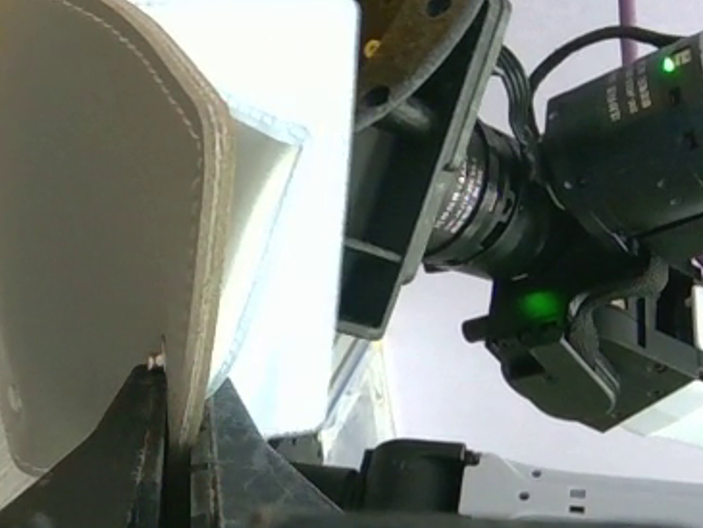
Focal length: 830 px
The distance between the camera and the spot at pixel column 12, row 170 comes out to 0.15 m.
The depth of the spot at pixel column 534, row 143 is 0.31 m.
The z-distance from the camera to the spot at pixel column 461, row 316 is 0.86 m.
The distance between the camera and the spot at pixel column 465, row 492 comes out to 0.54 m.
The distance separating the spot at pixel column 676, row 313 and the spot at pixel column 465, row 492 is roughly 0.22 m.
